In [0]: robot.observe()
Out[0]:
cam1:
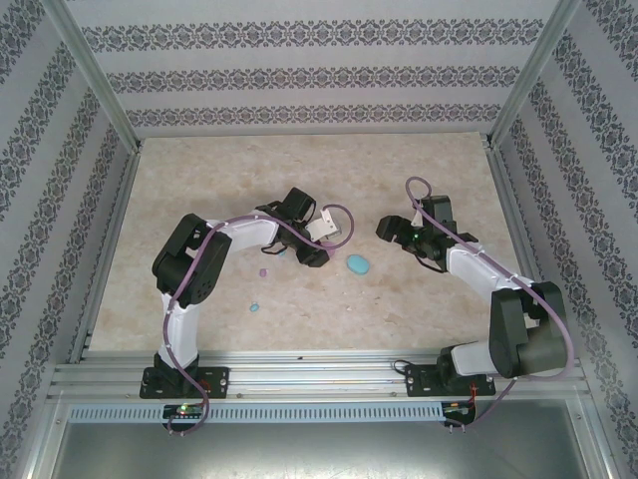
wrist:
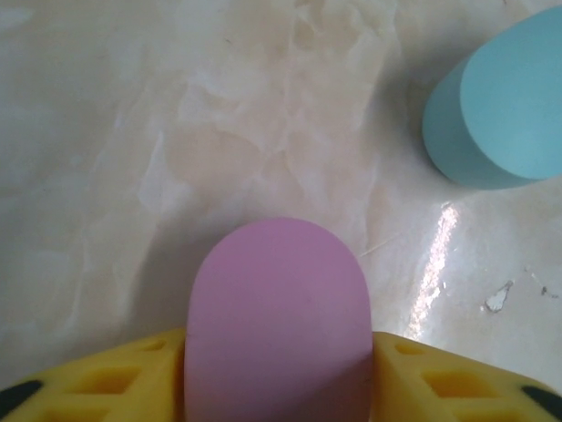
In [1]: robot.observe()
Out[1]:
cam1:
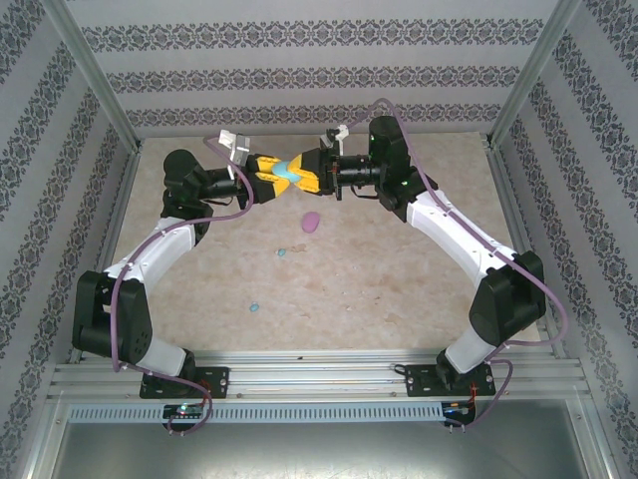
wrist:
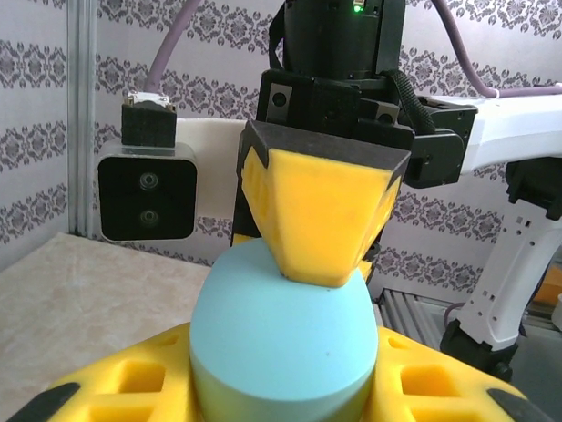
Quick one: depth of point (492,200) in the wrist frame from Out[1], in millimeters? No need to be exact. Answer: The scene depth at point (492,200) in the wrist frame from Out[1] is 743 mm.
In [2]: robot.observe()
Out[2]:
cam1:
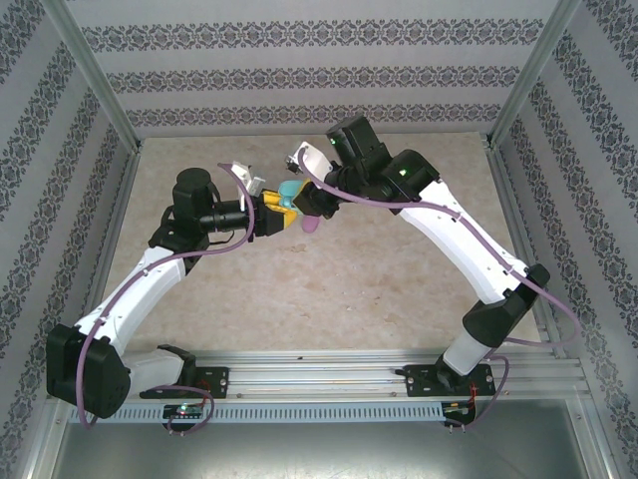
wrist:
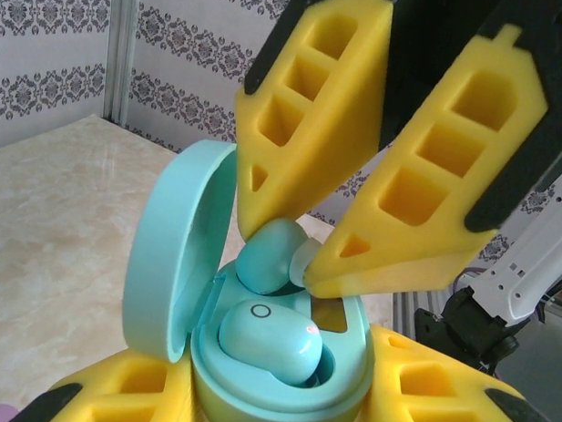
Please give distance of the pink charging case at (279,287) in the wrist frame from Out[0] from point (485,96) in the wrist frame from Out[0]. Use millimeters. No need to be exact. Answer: Going straight from the pink charging case at (279,287) in the wrist frame from Out[0] to point (485,96) in the wrist frame from Out[0] covers 71 mm.
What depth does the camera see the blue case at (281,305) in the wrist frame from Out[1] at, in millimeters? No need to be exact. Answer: The camera is separated from the blue case at (281,305) in the wrist frame from Out[1] by 75 mm.
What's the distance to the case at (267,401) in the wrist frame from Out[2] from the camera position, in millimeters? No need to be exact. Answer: The image puts the case at (267,401) in the wrist frame from Out[2] at a depth of 65 mm.
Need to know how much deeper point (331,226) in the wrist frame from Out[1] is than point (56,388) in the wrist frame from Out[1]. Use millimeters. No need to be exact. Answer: The depth offset of point (331,226) in the wrist frame from Out[1] relative to point (56,388) in the wrist frame from Out[1] is 27 mm.
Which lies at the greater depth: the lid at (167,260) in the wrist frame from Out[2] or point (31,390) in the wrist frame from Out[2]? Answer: From the camera's viewpoint, the farther of the lid at (167,260) in the wrist frame from Out[2] and point (31,390) in the wrist frame from Out[2] is point (31,390) in the wrist frame from Out[2].
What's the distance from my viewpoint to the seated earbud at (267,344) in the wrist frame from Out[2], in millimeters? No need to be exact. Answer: The z-distance from the camera to the seated earbud at (267,344) in the wrist frame from Out[2] is 70 mm.
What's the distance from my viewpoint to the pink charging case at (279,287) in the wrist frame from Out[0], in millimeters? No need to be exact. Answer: Relative to the camera, the pink charging case at (279,287) in the wrist frame from Out[0] sits at a depth of 75 mm.
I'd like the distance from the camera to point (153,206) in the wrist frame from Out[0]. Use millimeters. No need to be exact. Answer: In camera coordinates, point (153,206) in the wrist frame from Out[0] has a depth of 98 mm.
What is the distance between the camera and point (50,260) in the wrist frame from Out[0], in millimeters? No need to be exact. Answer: Seen from the camera, point (50,260) in the wrist frame from Out[0] lies at a depth of 92 mm.
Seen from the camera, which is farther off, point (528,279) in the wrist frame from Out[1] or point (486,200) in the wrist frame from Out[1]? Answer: Of the pair point (528,279) in the wrist frame from Out[1] and point (486,200) in the wrist frame from Out[1], the one farther out is point (486,200) in the wrist frame from Out[1].
